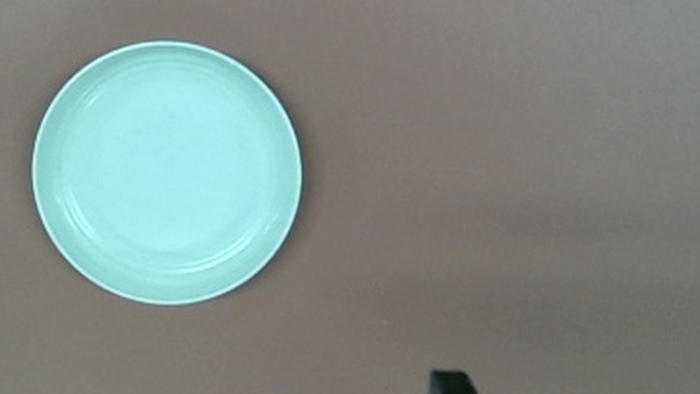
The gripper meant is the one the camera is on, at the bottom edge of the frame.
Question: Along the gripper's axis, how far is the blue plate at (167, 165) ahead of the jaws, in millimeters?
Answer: 409 millimeters

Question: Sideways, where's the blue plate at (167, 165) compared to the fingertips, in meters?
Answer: left 0.06 meters

